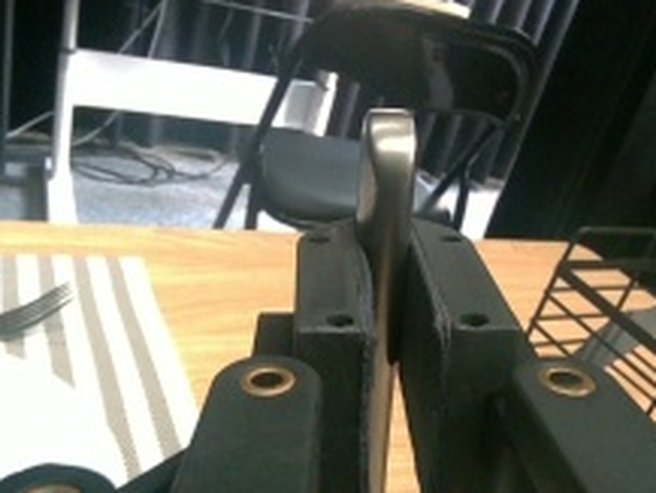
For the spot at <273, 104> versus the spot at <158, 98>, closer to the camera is the spot at <273, 104>.
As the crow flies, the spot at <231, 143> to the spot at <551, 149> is 1.2 meters.
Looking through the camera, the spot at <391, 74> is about 1.1 meters away.
